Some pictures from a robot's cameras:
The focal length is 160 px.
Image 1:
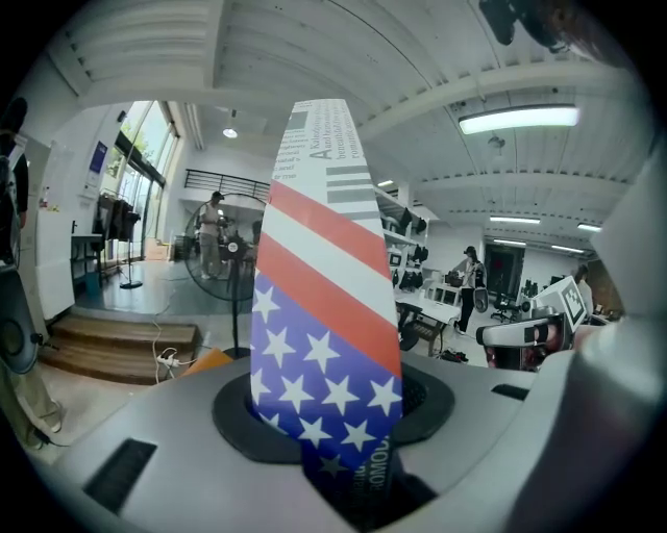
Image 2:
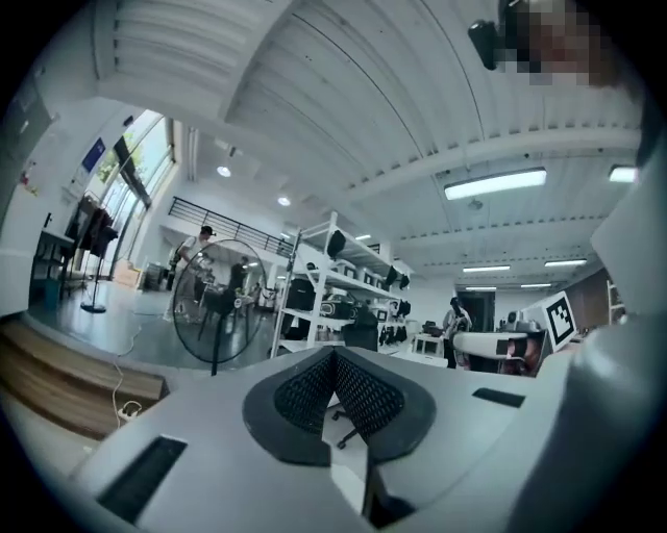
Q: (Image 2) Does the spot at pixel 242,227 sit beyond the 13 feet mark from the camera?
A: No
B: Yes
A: B: Yes
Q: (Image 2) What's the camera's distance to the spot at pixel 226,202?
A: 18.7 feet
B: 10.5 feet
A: A: 18.7 feet
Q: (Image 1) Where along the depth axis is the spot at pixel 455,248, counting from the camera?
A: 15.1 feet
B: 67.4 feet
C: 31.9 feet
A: A: 15.1 feet
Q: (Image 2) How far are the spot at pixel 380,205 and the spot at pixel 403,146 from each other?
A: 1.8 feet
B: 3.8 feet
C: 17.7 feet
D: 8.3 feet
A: B: 3.8 feet
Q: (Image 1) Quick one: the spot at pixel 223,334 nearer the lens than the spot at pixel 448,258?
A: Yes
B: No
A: A: Yes
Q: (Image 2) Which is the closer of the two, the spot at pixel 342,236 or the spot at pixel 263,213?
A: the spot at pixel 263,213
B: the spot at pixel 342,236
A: B: the spot at pixel 342,236
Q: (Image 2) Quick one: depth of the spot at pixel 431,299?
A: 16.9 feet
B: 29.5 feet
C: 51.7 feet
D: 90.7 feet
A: A: 16.9 feet
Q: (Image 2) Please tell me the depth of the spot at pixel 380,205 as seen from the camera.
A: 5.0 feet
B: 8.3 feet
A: B: 8.3 feet
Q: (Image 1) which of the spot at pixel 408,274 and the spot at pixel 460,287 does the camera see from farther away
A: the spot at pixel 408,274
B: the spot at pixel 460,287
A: B: the spot at pixel 460,287
